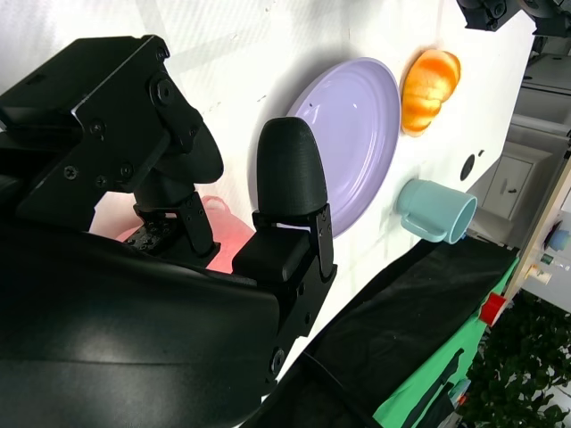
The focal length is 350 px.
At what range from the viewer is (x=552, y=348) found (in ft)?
13.106

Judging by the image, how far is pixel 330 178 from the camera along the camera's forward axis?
398 millimetres

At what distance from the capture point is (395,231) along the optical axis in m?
0.590

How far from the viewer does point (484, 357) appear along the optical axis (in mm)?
4045

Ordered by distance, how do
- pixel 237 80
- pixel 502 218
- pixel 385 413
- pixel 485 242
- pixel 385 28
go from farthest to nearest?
pixel 502 218
pixel 485 242
pixel 385 413
pixel 385 28
pixel 237 80

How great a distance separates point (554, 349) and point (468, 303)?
4158mm

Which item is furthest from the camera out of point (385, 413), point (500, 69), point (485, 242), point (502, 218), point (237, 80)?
point (502, 218)

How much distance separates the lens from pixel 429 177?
59.5 cm

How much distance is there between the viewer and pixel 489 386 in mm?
3871

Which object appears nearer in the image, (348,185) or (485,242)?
(348,185)

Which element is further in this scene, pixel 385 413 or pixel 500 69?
pixel 385 413

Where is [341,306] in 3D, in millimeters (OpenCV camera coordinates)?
(85, 144, 564)

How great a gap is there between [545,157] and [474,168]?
138.0 cm

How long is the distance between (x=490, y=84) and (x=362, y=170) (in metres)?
0.363

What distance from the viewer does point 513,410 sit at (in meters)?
3.820

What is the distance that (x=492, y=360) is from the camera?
401.0 centimetres

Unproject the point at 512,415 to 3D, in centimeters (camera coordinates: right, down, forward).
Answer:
(246.6, 218.4, 382.0)

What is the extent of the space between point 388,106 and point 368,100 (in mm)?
28

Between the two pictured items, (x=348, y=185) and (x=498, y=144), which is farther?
(x=498, y=144)

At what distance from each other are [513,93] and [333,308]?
0.578 meters

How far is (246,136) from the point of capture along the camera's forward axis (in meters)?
0.298

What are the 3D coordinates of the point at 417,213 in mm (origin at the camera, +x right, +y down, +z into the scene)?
(191, -5, 519)

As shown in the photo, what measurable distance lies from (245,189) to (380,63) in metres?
0.176
